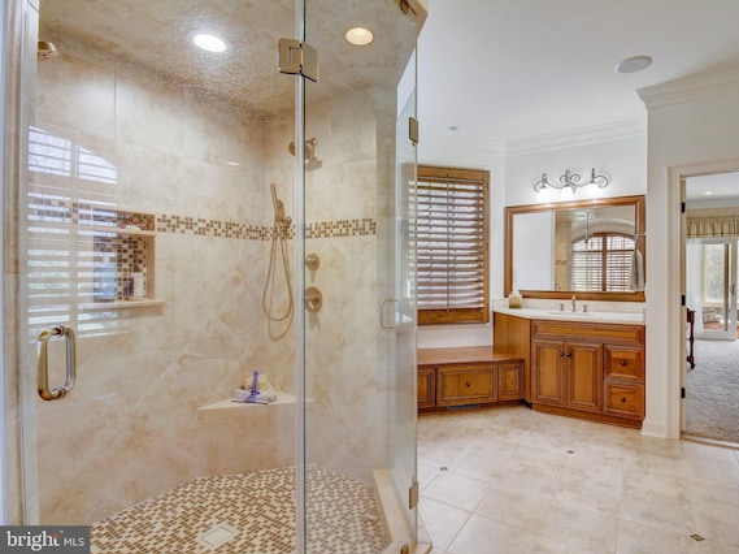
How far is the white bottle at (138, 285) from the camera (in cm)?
206.4
